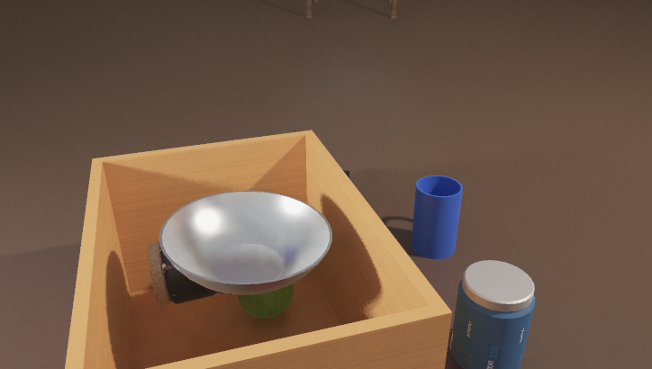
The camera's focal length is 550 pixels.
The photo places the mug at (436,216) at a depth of 848 mm.
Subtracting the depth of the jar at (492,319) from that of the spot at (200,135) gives 695 mm.
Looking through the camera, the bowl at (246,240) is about 651 mm away.
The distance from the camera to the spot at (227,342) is 720 mm.
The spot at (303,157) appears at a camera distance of 791 mm.
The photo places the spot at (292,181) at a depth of 803 mm.
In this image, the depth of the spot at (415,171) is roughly 1153 mm.
